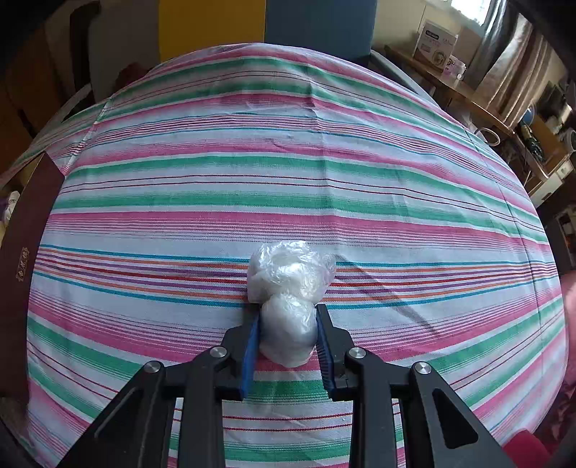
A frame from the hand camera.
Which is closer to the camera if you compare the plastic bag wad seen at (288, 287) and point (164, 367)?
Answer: It looks like point (164, 367) is nearer.
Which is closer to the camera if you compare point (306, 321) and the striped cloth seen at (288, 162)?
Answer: It looks like point (306, 321) is nearer.
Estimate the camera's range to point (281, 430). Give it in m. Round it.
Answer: Close to 0.10 metres.
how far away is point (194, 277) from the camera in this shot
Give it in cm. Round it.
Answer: 14 centimetres or so.
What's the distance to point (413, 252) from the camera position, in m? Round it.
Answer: Depth: 0.16 metres.
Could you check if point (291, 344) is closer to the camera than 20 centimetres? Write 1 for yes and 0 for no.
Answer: 1
